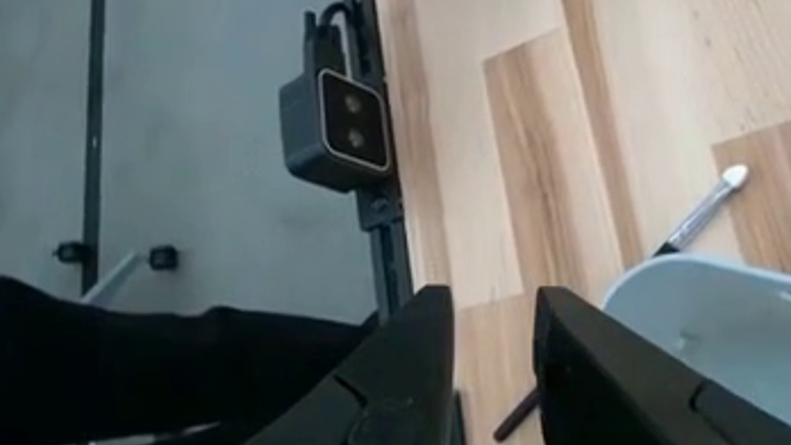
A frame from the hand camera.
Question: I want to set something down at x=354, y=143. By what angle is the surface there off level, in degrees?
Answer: 85°

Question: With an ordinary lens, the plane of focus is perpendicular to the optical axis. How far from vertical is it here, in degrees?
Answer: 52°

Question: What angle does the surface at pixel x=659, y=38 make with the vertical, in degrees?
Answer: 90°

